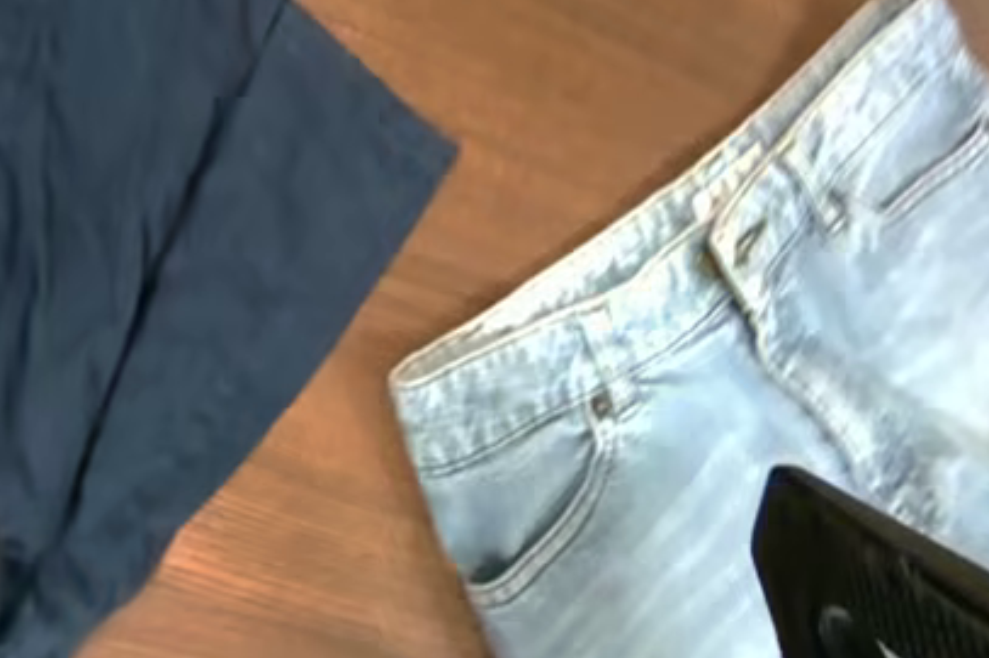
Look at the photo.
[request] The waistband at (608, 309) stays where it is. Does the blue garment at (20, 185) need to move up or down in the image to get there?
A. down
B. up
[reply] A
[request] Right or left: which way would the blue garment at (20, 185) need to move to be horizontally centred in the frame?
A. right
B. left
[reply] A
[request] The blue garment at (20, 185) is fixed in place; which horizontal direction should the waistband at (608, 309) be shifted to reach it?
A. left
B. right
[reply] A
